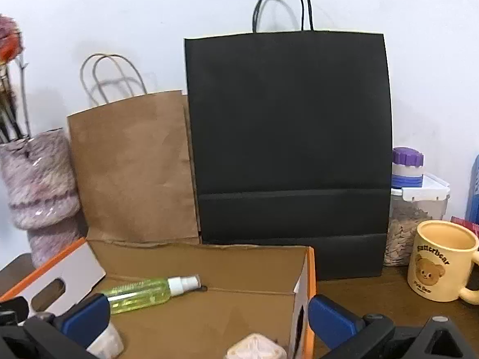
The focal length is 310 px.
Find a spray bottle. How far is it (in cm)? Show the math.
Pixel: (148, 294)
Edge pixels: (149, 279), (155, 305)
Apparent size = √((155 − 149)² + (305 − 279)²) = 27 px
Real size ≈ 3.4 cm
Depth = focal length × real size ÷ apparent size = 310 × 3.4 ÷ 27 = 39.0 cm
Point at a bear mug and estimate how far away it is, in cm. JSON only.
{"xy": [445, 269], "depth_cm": 28.6}
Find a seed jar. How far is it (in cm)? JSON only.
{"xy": [414, 212], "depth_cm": 35.3}
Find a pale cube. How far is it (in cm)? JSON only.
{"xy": [255, 357], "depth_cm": 24.5}
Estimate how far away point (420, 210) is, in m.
0.350
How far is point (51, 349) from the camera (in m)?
0.066
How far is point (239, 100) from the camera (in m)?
0.341
